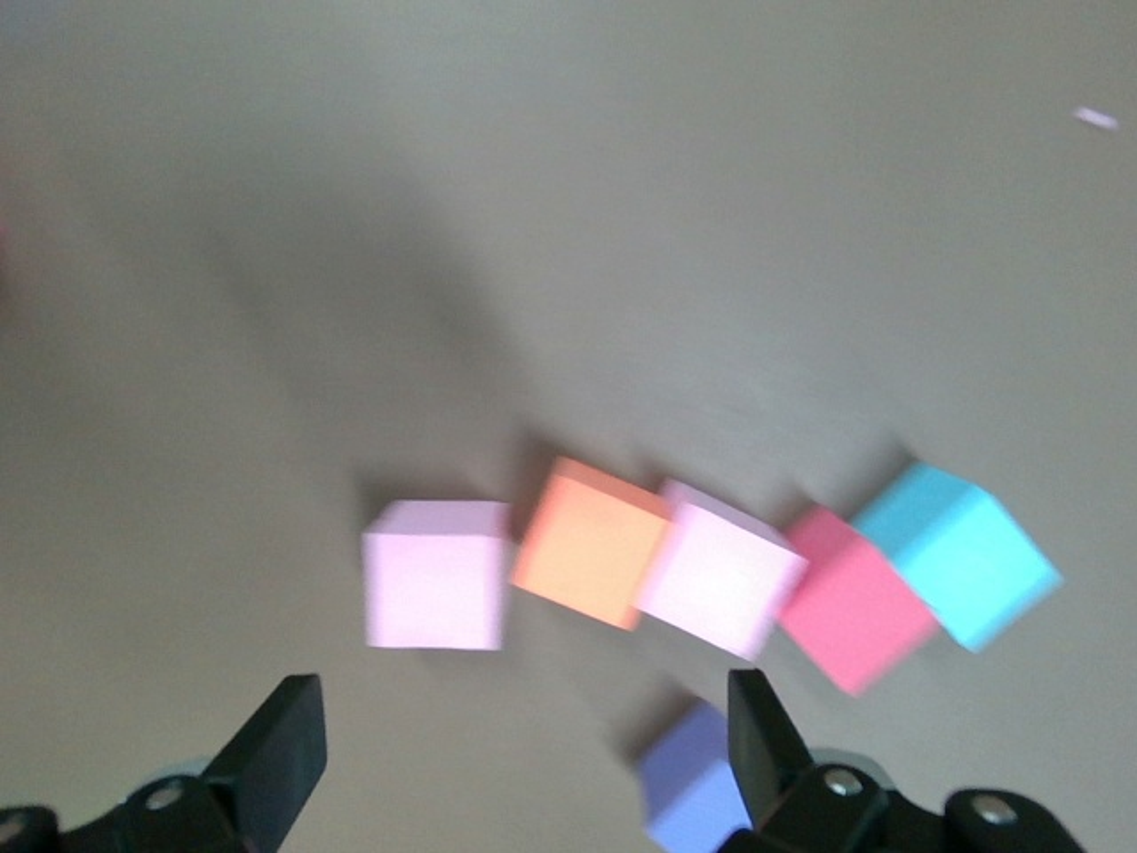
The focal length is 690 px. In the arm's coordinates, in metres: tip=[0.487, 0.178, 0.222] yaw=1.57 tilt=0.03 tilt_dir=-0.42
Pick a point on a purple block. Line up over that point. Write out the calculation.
Purple block: pixel (693, 800)
Spot straight below the gripper: (550, 504)
Offset right in the image ≈ 0.071 m
Offset up in the image ≈ -0.160 m
Image right, in the arm's axes = (cos(yaw), sin(yaw)) = (cos(1.57), sin(1.57)) = (0.001, 1.000)
Image up, in the arm's axes = (-sin(yaw), cos(yaw)) = (-1.000, 0.001)
Move = offset right * image right + offset up * image up = 0.071 * (0.001, 1.000) + (-0.160) * (-1.000, 0.001) = (0.160, 0.071) m
Goal = tip + move = (0.487, 0.178) + (0.160, 0.071) = (0.647, 0.249) m
Length of the move = sqrt(0.160^2 + 0.071^2) = 0.175 m
Lined up before the move (within 0.02 m)? 0.175 >= 0.02, so no
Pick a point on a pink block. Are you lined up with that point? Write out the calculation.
Pink block: pixel (855, 613)
Spot straight below the gripper: (550, 504)
Offset right in the image ≈ 0.151 m
Offset up in the image ≈ -0.059 m
Image right, in the arm's axes = (cos(yaw), sin(yaw)) = (cos(1.57), sin(1.57)) = (0.001, 1.000)
Image up, in the arm's axes = (-sin(yaw), cos(yaw)) = (-1.000, 0.001)
Move = offset right * image right + offset up * image up = 0.151 * (0.001, 1.000) + (-0.059) * (-1.000, 0.001) = (0.059, 0.151) m
Goal = tip + move = (0.487, 0.178) + (0.059, 0.151) = (0.546, 0.329) m
Length of the move = sqrt(0.059^2 + 0.151^2) = 0.162 m
Lined up (within 0.02 m)? 0.162 >= 0.02, so no
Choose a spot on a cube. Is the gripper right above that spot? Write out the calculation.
Cube: pixel (949, 537)
Spot straight below the gripper: (550, 504)
Offset right in the image ≈ 0.195 m
Offset up in the image ≈ -0.020 m
Image right, in the arm's axes = (cos(yaw), sin(yaw)) = (cos(1.57), sin(1.57)) = (0.001, 1.000)
Image up, in the arm's axes = (-sin(yaw), cos(yaw)) = (-1.000, 0.001)
Move = offset right * image right + offset up * image up = 0.195 * (0.001, 1.000) + (-0.020) * (-1.000, 0.001) = (0.020, 0.195) m
Goal = tip + move = (0.487, 0.178) + (0.020, 0.195) = (0.507, 0.373) m
Length of the move = sqrt(0.020^2 + 0.195^2) = 0.196 m
Lined up (within 0.02 m)? 0.196 >= 0.02, so no
